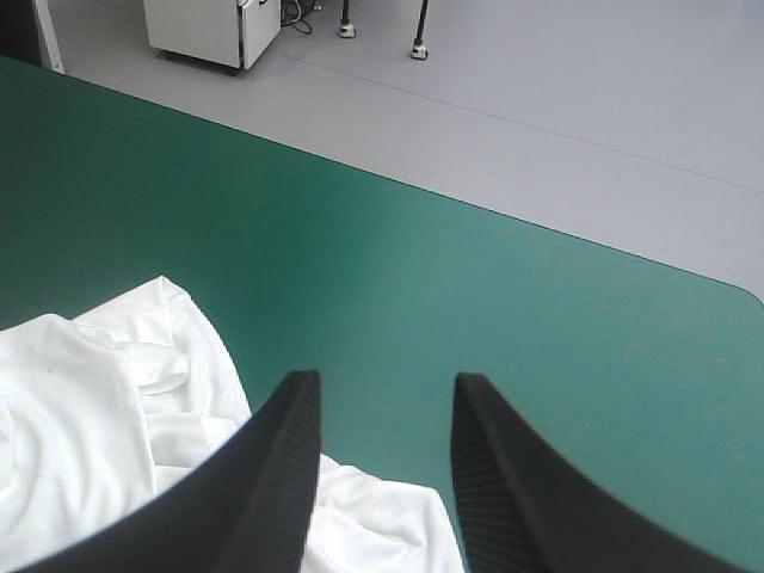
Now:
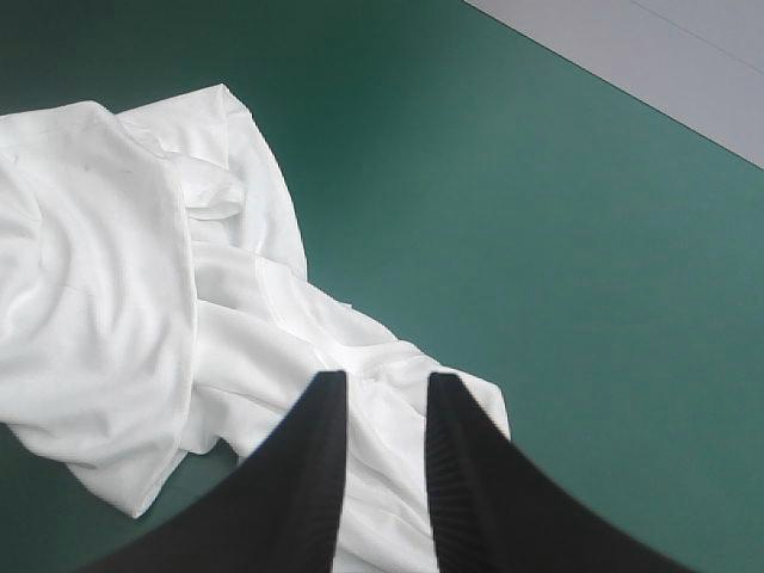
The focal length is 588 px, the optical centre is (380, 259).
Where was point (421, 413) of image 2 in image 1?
[369, 528]
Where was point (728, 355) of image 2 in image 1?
[634, 419]
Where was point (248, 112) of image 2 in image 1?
[187, 294]
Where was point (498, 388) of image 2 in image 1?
[435, 491]
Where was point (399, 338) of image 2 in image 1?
[341, 463]
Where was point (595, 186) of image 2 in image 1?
[492, 297]
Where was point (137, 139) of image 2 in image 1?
[91, 337]
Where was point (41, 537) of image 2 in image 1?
out of view
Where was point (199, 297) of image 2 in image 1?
[156, 463]
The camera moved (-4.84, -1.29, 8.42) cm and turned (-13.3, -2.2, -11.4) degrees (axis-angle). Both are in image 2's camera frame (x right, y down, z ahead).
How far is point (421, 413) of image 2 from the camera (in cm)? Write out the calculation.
Match in image 1: (369, 528)
Lens distortion: small
Corrected for the turn = (369, 528) rotated by (13.3, 2.2, 11.4) degrees = (355, 372)
Shift in x = 355 - 421 = -66 px
Pixels from centre = 355 - 380 = -25 px
Depth = (focal length · move right - pixels from centre · move ahead) / shift = (588 · (-4.84) - (-25) · 8.42) / (-66) = (-2845.92 - (-210.5)) / (-66) = -2635.42 / (-66) = 39.9 cm
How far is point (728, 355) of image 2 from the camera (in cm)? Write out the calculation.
Match in image 1: (634, 419)
Lens distortion: small
Corrected for the turn = (634, 419) rotated by (13.3, 2.2, 11.4) degrees = (627, 328)
Shift in x = 627 - 728 = -101 px
Pixels from centre = 627 - 380 = 247 px
Depth = (focal length · move right - pixels from centre · move ahead) / shift = (588 · (-4.84) - 247 · 8.42) / (-101) = (-2845.92 - 2079.74) / (-101) = -4925.66 / (-101) = 48.8 cm
